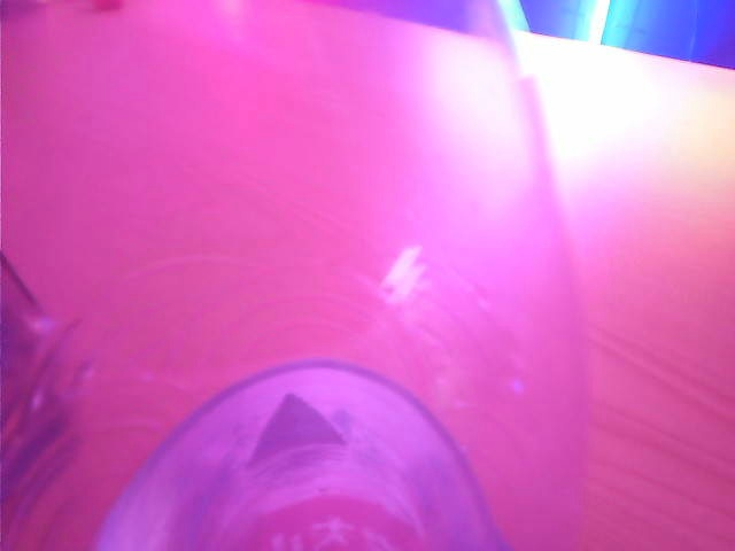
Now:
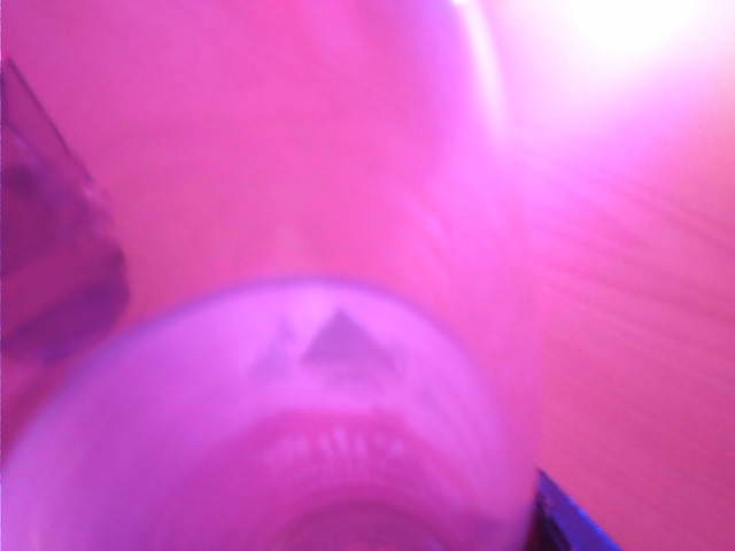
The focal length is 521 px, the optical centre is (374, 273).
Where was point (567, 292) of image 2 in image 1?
[498, 423]
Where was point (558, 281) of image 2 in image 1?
[490, 413]
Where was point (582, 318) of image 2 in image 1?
[513, 450]
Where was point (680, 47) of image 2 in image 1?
[587, 191]
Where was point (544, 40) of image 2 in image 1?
[471, 183]
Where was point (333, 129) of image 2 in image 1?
[282, 263]
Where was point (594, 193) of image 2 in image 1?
[518, 325]
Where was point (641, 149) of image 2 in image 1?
[557, 284]
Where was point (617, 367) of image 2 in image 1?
[545, 500]
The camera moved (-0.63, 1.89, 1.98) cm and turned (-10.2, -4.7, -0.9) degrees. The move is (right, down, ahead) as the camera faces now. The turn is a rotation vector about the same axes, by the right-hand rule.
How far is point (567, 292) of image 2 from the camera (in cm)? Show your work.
Same point in image 1: (498, 423)
Lens distortion: small
Without the rotation = (498, 423) rotated by (10.2, 4.7, 0.9) degrees = (537, 331)
Parallax in y = 331 − 292 = 39 px
Pixels from centre = 331 − 273 = 58 px
Depth = (focal length × move down − pixels from centre × move ahead) ÷ parallax = (521 × 1.89 − 58 × 1.98) ÷ 39 = (984.69 − 114.84) ÷ 39 = 869.85 ÷ 39 = 22.3 cm
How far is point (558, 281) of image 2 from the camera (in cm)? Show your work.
Same point in image 1: (490, 413)
Lens distortion: small
Without the rotation = (490, 413) rotated by (10.2, 4.7, 0.9) degrees = (530, 321)
Parallax in y = 321 − 281 = 40 px
Pixels from centre = 321 − 273 = 48 px
Depth = (focal length × move down − pixels from centre × move ahead) ÷ parallax = (521 × 1.89 − 48 × 1.98) ÷ 40 = (984.69 − 95.04) ÷ 40 = 889.65 ÷ 40 = 22.2 cm
